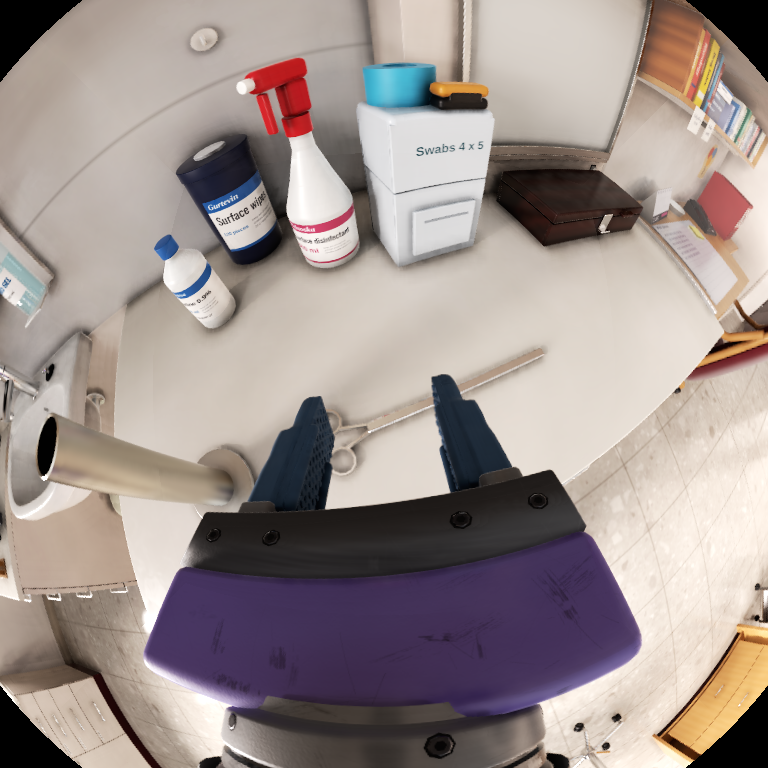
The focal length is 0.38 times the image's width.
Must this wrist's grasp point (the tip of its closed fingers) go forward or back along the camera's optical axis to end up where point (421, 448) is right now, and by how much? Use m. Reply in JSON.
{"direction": "forward", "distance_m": 0.164}

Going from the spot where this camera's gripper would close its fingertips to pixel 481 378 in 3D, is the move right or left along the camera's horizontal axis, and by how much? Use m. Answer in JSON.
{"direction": "right", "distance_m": 0.118}

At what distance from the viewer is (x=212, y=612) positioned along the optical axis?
39 millimetres

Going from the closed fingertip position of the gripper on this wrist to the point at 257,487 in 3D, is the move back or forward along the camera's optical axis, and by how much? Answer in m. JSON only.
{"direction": "back", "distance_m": 0.063}

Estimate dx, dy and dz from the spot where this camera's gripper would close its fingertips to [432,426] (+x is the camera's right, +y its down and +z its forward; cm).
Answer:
(5.6, 3.5, 17.3)

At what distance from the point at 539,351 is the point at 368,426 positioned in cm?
23.8

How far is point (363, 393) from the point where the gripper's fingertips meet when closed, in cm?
19.5

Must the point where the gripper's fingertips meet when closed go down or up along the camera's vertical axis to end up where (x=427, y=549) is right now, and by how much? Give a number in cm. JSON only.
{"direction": "down", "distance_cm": 1.9}

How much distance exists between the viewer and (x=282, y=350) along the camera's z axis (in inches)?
14.93

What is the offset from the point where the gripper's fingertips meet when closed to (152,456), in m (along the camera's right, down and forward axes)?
(-0.194, 0.048, 0.037)

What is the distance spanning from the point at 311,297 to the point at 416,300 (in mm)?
153

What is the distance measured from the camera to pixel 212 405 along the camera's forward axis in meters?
0.356

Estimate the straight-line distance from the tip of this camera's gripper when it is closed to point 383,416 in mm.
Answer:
177

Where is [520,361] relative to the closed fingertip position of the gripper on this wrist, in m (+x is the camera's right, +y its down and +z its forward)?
(0.173, -0.041, 0.188)

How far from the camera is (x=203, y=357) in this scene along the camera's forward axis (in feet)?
1.273

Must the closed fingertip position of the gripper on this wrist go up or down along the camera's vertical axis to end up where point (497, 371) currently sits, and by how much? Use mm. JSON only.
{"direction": "up", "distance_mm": 28}

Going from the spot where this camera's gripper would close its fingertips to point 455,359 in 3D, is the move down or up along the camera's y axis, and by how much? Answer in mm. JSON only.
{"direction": "up", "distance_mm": 43}

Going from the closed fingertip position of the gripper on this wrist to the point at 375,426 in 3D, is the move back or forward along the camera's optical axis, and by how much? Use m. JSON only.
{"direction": "forward", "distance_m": 0.171}

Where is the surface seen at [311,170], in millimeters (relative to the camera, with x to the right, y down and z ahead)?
(-89, -263, 288)
